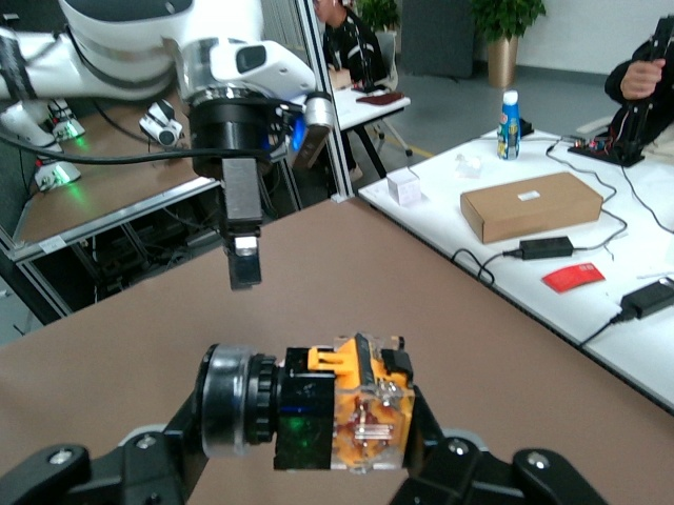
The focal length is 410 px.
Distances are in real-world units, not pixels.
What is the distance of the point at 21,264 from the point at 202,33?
1.892 m

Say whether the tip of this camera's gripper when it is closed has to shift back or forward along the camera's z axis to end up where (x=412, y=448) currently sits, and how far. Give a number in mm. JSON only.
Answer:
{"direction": "back", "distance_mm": 31}

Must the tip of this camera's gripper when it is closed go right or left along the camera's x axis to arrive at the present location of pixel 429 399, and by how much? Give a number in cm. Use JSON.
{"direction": "right", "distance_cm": 16.9}

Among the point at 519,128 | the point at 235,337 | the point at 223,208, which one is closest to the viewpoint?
the point at 223,208

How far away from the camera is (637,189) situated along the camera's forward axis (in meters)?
1.092

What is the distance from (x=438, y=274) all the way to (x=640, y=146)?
2.561 feet

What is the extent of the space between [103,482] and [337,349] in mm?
76

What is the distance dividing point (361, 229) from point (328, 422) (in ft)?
3.588

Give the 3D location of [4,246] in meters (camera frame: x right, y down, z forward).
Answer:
(-1.409, -0.031, 1.698)

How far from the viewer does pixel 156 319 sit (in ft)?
3.495

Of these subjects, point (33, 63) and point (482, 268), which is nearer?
point (33, 63)

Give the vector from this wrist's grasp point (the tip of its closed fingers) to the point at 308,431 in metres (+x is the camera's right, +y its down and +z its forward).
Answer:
(0.001, -0.005, -0.038)

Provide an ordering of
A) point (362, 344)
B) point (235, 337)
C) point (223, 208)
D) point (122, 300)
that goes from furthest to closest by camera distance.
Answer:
point (122, 300) → point (235, 337) → point (223, 208) → point (362, 344)

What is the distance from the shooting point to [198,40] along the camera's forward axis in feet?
1.098

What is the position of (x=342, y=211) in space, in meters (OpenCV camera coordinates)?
(0.010, -0.136, 1.321)

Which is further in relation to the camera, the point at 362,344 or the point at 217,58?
the point at 217,58

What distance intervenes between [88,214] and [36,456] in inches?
77.74

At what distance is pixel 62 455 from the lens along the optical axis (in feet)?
0.345

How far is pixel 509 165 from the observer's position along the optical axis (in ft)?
4.391

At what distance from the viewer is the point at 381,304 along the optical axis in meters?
0.937

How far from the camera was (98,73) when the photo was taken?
1.276 ft

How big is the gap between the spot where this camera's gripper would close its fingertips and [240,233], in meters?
0.190

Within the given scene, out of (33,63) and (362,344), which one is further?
(33,63)

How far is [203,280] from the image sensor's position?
1.166 metres

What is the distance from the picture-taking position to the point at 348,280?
1033mm

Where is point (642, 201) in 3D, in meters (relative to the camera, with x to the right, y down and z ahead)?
(0.785, -0.137, 1.045)

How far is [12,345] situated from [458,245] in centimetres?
123.5
